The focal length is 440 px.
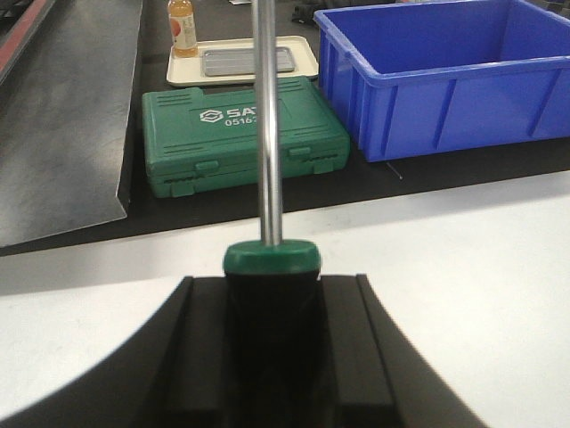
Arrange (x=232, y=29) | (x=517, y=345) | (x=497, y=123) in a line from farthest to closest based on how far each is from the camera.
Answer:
(x=232, y=29) > (x=497, y=123) > (x=517, y=345)

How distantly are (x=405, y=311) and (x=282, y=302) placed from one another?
1.804ft

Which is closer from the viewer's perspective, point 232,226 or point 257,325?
point 257,325

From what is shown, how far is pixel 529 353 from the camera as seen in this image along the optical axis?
547mm

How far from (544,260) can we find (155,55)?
3.341 ft

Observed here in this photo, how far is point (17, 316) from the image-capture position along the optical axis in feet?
1.980

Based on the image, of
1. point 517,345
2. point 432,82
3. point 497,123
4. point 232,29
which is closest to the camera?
point 517,345

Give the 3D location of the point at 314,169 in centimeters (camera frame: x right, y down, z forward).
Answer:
(6.8, -4.1, 76.2)

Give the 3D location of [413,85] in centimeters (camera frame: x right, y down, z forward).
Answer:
(22.0, -17.3, 70.8)

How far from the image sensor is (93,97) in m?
0.953

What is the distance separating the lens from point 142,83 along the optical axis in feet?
3.498

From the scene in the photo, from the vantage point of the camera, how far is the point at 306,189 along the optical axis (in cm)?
76.8

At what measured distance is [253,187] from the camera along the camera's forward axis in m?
0.762

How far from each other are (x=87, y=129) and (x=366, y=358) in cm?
86.7

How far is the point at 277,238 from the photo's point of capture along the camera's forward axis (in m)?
0.112

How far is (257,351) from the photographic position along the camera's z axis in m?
0.100

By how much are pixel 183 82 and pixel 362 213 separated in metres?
0.552

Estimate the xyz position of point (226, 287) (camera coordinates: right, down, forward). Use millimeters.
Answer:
(-11, 21, 101)

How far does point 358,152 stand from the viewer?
32.25 inches

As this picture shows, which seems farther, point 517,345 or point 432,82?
point 432,82

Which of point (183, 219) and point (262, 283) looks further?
point (183, 219)

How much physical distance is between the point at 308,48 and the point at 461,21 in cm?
38.4

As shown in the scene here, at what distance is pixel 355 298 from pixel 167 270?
0.599 meters
